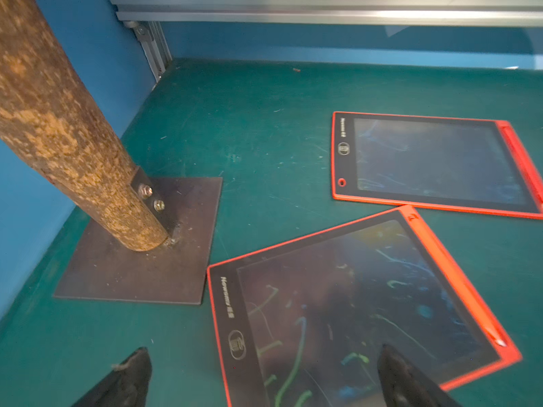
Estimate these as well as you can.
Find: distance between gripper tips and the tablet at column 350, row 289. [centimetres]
The Euclidean distance from the gripper fingertips to the tablet at column 350, row 289 is 12.9 cm.
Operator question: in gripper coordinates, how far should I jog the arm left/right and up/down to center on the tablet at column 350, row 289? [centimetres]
Aligning the claw with the tablet at column 350, row 289 in the gripper's frame takes 7.6 cm right and 5.2 cm down.
